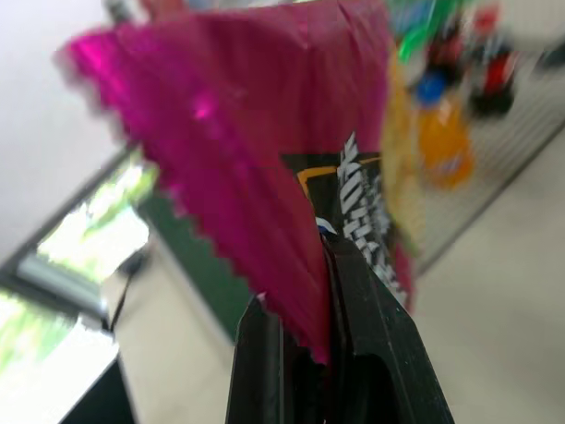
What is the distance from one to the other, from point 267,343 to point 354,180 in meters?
0.069

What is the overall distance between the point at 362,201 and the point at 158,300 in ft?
1.913

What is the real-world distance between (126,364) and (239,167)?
2.058 ft

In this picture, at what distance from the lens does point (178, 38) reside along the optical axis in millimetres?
68

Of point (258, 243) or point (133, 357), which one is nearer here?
point (258, 243)

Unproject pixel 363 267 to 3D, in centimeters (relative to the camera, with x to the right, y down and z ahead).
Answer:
(1.7, 1.1, 7.5)

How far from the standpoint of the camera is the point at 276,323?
6.5cm

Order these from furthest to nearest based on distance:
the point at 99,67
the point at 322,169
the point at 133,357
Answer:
1. the point at 133,357
2. the point at 322,169
3. the point at 99,67

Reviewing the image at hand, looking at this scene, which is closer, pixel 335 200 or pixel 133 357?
pixel 335 200

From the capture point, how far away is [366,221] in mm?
131

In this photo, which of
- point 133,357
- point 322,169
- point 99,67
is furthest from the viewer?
point 133,357

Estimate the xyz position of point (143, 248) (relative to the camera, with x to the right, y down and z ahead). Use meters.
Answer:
(-0.280, 0.073, 0.731)

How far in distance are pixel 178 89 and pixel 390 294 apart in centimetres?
5.5

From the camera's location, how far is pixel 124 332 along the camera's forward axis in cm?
63.2

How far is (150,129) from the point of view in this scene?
2.45 inches

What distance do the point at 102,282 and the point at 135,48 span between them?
30.98 inches

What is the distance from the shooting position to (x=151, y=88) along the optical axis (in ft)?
0.206

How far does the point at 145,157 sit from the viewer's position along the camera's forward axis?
64mm

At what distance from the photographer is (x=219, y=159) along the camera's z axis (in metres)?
0.069

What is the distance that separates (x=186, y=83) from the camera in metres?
0.067

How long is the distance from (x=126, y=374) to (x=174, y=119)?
2.047 ft

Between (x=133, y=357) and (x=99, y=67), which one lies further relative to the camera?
(x=133, y=357)

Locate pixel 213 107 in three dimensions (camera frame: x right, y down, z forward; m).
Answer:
(-0.013, -0.020, 0.069)
